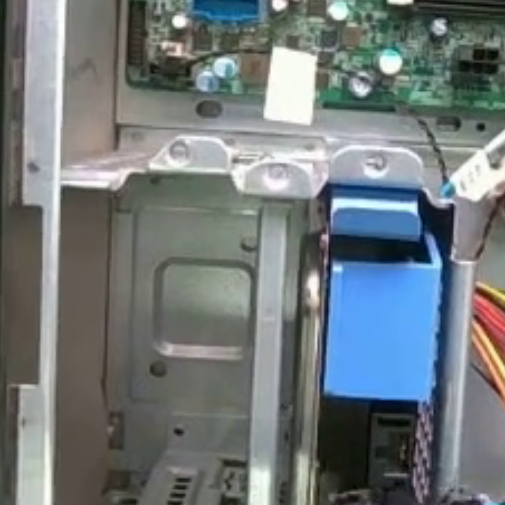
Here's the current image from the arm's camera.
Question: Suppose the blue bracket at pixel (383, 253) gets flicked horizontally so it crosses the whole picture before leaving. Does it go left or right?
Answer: left

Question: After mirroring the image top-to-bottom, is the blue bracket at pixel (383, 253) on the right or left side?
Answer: right

